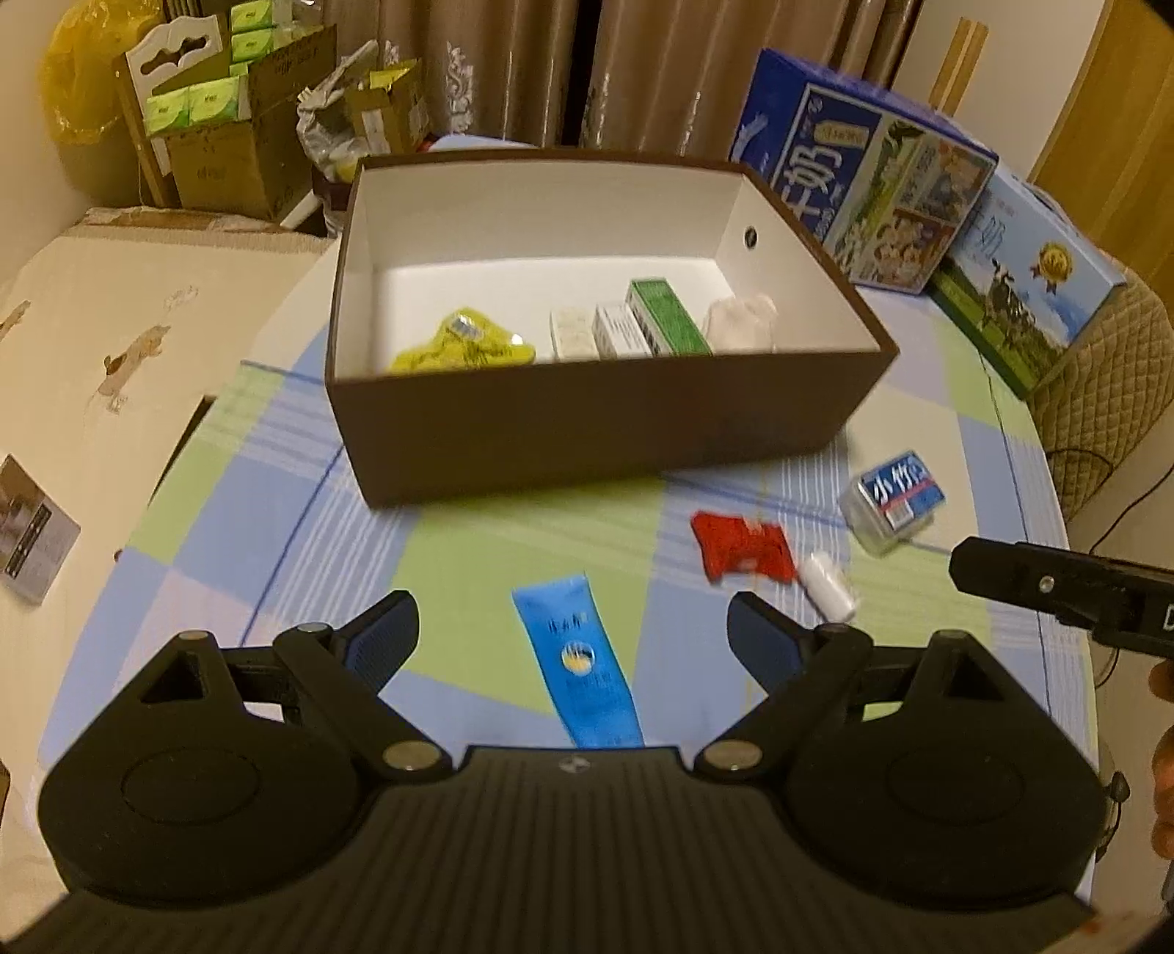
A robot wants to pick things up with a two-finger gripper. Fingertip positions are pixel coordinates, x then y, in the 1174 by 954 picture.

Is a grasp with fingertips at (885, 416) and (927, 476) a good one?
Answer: No

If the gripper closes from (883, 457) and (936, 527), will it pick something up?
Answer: Yes

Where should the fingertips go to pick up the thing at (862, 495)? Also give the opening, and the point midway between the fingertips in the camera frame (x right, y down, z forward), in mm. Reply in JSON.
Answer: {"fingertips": [[863, 468], [914, 545]], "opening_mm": 75, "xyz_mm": [247, 32, 378]}

